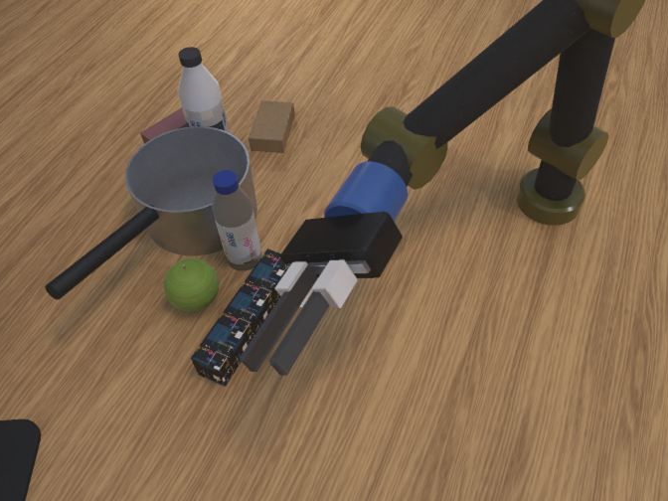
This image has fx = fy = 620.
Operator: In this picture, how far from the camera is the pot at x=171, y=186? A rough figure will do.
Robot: Roughly 38 inches
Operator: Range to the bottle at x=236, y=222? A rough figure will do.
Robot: Roughly 31 inches
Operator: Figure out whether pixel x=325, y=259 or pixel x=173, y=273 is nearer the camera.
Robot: Pixel x=325, y=259
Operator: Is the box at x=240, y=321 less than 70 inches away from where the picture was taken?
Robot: Yep
